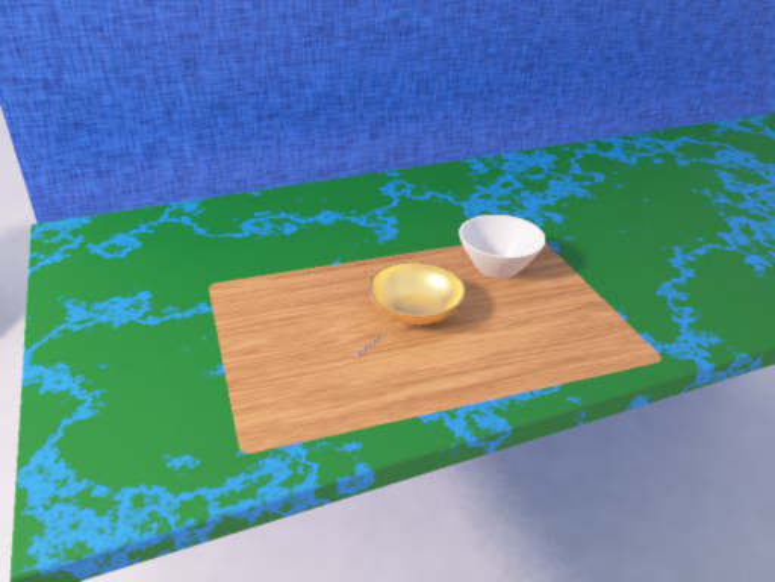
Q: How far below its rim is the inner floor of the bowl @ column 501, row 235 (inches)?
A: 1.8 inches
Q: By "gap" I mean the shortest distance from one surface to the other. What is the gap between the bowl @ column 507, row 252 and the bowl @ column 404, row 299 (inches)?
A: 1.6 inches
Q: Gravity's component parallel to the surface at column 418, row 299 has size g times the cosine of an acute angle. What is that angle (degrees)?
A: 89 degrees
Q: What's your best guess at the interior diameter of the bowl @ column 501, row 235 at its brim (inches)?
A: 4.1 inches
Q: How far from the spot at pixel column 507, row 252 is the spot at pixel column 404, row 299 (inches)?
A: 7.0 inches
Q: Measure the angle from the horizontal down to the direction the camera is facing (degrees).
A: 34 degrees
